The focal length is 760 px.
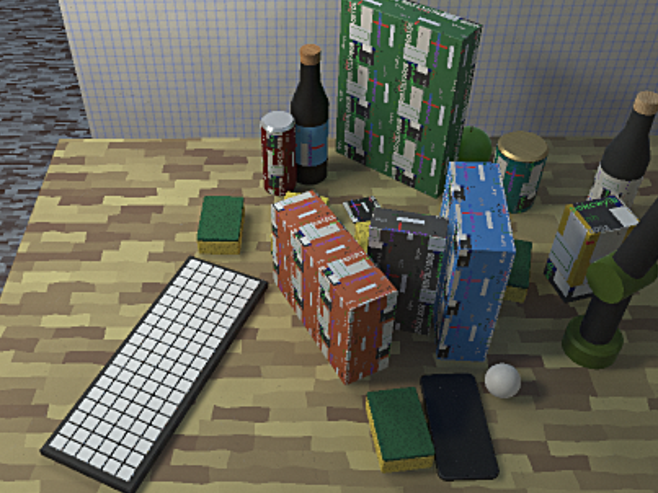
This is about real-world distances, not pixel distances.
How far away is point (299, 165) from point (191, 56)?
0.390 m

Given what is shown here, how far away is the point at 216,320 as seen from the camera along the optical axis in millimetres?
1020

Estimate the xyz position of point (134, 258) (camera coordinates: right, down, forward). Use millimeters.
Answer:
(-291, 18, 1123)

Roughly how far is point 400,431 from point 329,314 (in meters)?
0.163

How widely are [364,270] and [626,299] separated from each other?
1.015 feet

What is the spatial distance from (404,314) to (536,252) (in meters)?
0.262

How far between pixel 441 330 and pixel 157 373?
36.5cm

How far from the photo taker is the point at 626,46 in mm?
1470

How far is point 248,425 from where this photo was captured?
92.6 cm

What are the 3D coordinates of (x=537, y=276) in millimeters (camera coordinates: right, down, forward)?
(298, 44, 1118)

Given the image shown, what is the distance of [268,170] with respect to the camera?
3.916 ft

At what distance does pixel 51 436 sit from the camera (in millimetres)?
889

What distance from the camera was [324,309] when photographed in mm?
945

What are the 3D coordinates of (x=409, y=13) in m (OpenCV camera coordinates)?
(0.111, -0.325, 1.085)

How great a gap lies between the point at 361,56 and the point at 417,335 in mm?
429

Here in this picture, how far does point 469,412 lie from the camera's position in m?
0.941

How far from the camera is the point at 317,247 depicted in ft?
3.075

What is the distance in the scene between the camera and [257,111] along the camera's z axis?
154.6 centimetres
